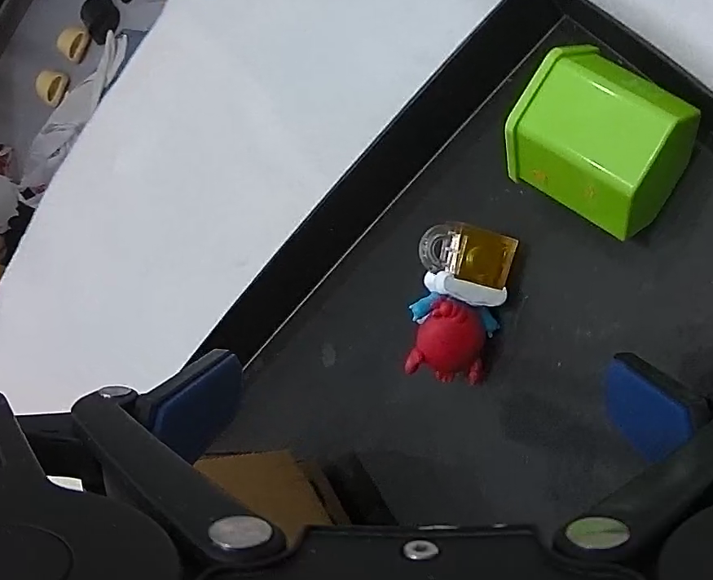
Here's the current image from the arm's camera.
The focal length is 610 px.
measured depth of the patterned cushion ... no patterned cushion in view
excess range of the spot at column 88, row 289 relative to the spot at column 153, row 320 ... 6 cm
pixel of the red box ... red box not visible
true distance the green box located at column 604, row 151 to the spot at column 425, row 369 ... 11 cm
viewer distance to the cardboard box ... 21 cm
